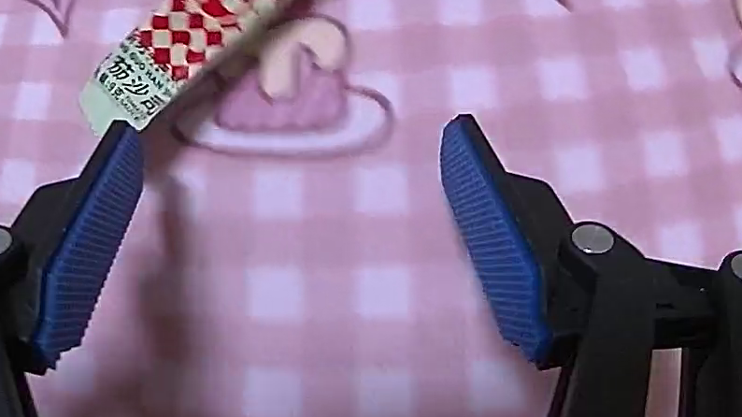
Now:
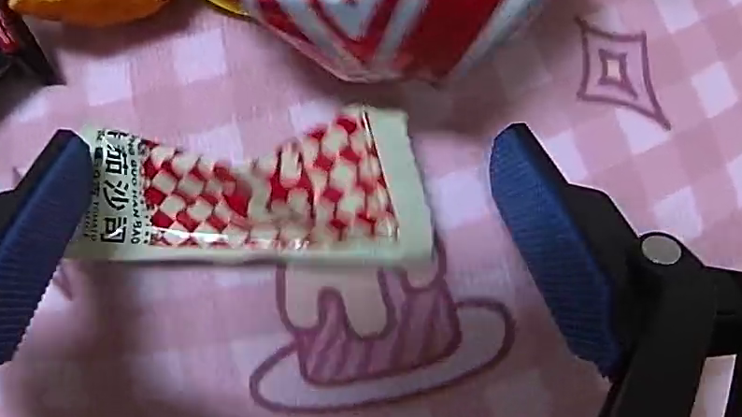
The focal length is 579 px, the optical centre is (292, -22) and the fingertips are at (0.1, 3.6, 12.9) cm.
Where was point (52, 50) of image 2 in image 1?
out of view
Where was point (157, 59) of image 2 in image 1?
out of view
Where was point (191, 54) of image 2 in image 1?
out of view
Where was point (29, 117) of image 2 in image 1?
out of view
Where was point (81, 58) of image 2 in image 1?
out of view
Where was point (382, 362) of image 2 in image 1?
[280, 120]
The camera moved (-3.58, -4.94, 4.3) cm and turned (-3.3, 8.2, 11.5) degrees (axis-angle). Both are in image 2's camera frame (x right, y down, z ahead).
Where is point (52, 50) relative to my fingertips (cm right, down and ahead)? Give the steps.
In image 1: out of view, so can't triangulate
Depth by eye ~ 14.3 cm
Right of the camera ~ -6.3 cm
Down from the camera ~ 1.9 cm
Offset = (right, down, depth) - fingertips = (-6.3, 1.9, 14.3) - (0.1, 3.6, 12.9) = (-6.4, -1.7, 1.4) cm
Between the fingers? no
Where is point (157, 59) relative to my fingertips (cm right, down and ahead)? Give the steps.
In image 1: out of view, so can't triangulate
Depth by eye ~ 13.9 cm
Right of the camera = (x - centre x) * depth / focal length = (157 - 292) * 13.9 / 579 = -3.2 cm
Down from the camera = (y - centre y) * depth / focal length = (59 - (-22)) * 13.9 / 579 = 1.9 cm
Offset = (right, down, depth) - fingertips = (-3.2, 1.9, 13.9) - (0.1, 3.6, 12.9) = (-3.3, -1.7, 1.0) cm
Between the fingers? maybe
